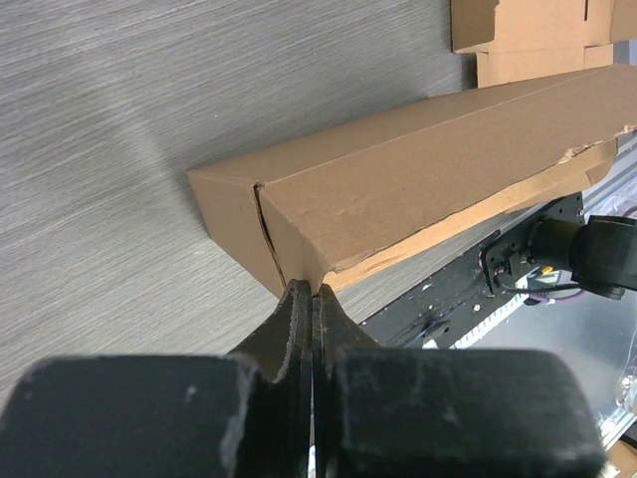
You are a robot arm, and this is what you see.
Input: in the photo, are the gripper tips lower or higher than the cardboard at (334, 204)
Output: In the photo, the gripper tips appear lower than the cardboard at (334, 204).
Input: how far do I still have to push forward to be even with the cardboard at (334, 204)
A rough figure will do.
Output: Still 2 cm.
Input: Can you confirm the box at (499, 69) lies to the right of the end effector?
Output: yes
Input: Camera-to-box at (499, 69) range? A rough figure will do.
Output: 44 cm or so.
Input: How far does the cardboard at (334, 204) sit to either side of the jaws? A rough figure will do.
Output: 1 cm right, more or less.
